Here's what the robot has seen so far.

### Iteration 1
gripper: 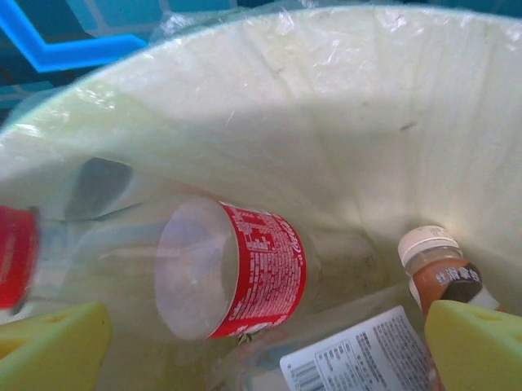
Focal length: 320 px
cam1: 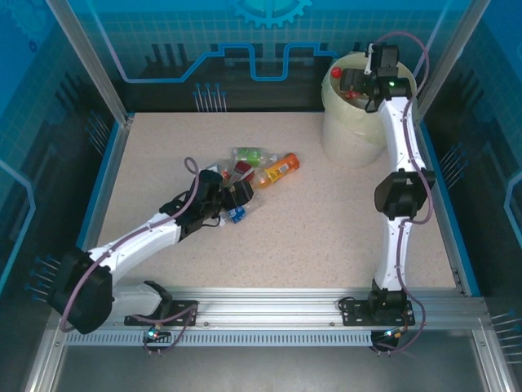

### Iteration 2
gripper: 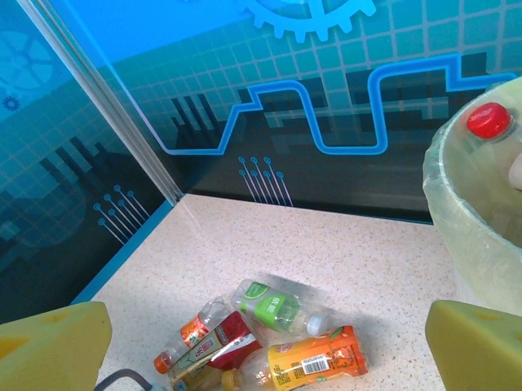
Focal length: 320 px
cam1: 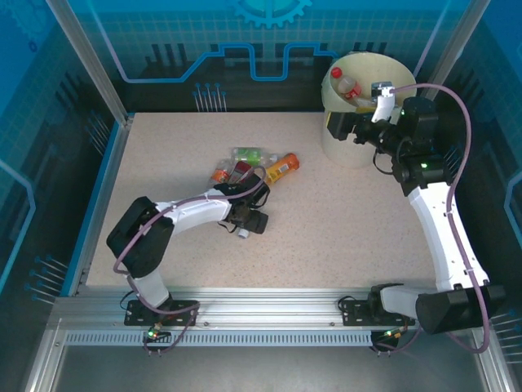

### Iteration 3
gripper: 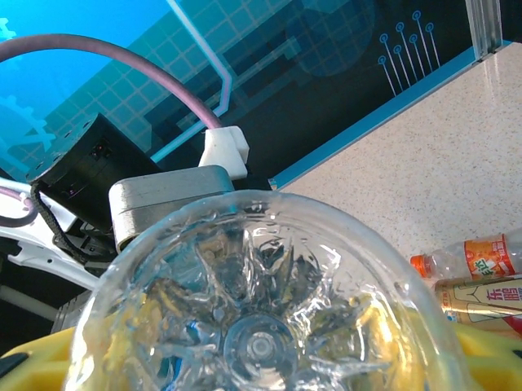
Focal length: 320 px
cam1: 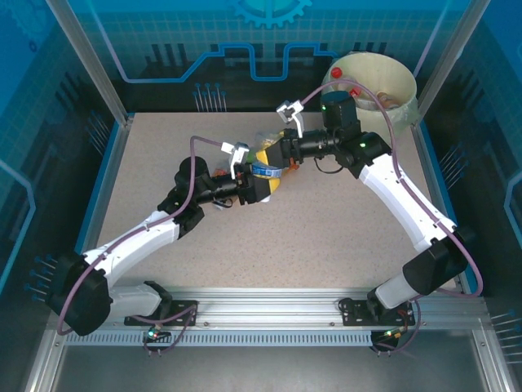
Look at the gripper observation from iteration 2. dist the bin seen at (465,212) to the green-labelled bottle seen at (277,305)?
33.8 centimetres
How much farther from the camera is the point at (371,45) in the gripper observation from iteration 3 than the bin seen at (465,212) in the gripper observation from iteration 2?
43.4 centimetres
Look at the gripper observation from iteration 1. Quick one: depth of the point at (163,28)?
18.1 centimetres
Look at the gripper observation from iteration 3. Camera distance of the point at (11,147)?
63.8 centimetres
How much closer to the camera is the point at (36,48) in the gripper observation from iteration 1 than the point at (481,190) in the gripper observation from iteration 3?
28.2 centimetres
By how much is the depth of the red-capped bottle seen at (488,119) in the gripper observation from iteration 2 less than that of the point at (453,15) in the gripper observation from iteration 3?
36.9 centimetres
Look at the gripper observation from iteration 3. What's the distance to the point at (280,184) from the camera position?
75.4 centimetres
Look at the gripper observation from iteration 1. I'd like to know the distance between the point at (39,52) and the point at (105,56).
3.7 centimetres
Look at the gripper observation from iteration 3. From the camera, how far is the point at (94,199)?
17.7 centimetres
